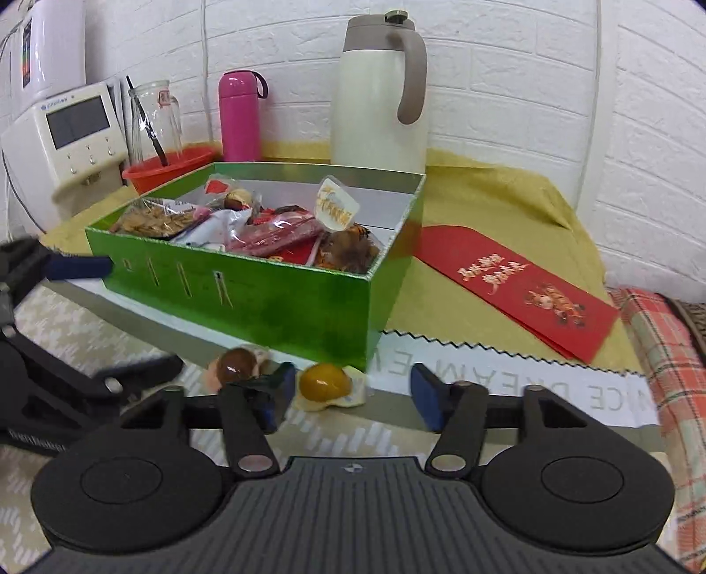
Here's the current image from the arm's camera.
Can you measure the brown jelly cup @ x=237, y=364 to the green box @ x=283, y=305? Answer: 4.7 centimeters.
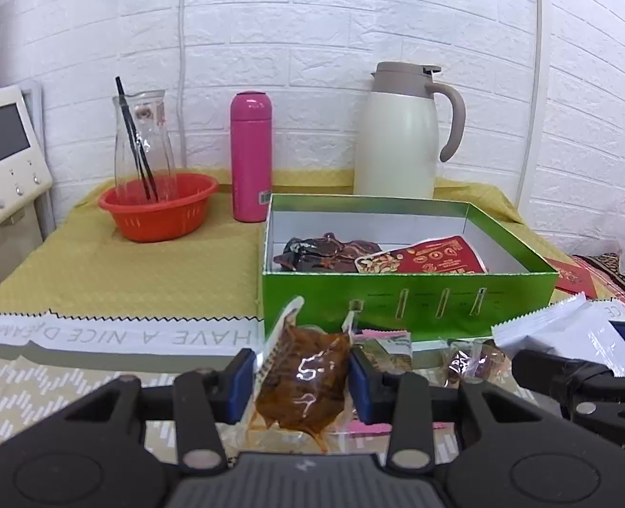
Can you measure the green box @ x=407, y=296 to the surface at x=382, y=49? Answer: 46.3 centimeters.
